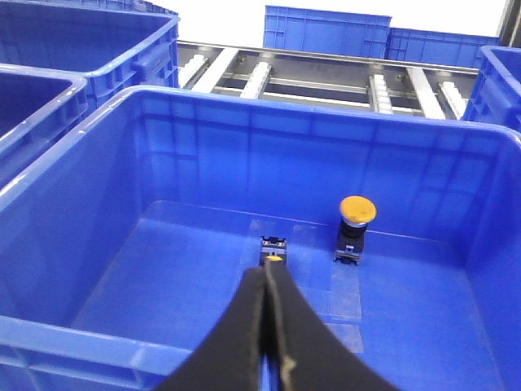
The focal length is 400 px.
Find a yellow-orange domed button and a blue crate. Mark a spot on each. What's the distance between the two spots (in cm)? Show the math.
Yellow-orange domed button: at (356, 208), depth ≈ 41.7 cm
Blue crate: at (291, 28), depth ≈ 114.7 cm
Gap in the image plane ≈ 47.5 cm
Depth gap = 114.7 - 41.7 = 73.0 cm
Total distance = sqrt(gap in the image plane^2 + depth gap^2) = sqrt(47.5^2 + 73.0^2) = 87.1 cm
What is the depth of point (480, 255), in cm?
42.1
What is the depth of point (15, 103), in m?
0.49
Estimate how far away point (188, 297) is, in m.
0.42
